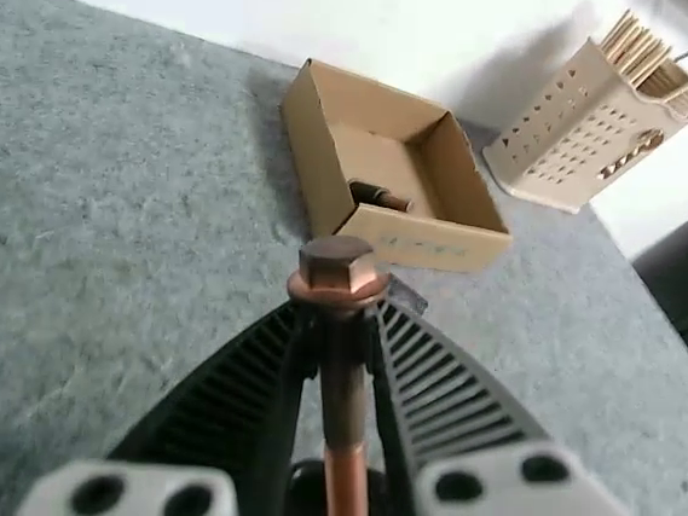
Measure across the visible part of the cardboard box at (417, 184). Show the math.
Actual size: about 18.2 cm
Endpoints: (287, 138), (499, 213)
Size in the image = sqrt((499 - 287)^2 + (213 - 138)^2) = 225 px
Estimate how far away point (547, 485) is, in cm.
7.1
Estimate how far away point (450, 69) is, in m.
0.572
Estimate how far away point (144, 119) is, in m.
0.362
